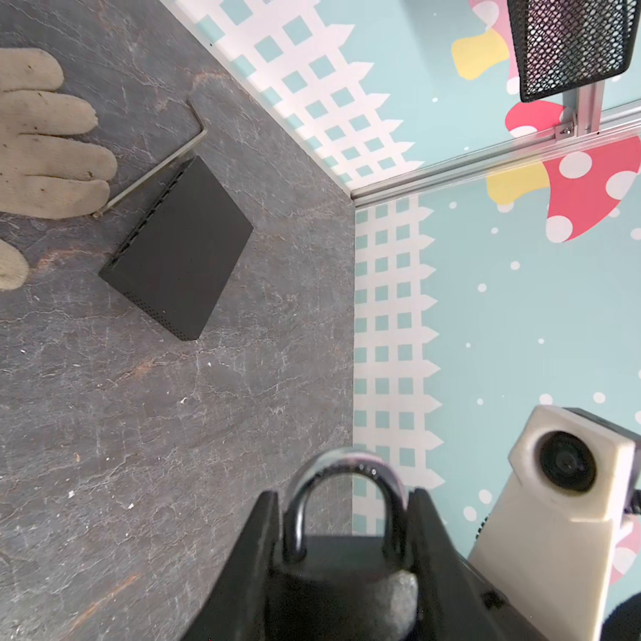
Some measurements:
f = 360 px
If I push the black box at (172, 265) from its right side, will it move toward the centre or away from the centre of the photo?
Away from the centre.
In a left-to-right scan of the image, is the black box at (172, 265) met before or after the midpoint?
Before.
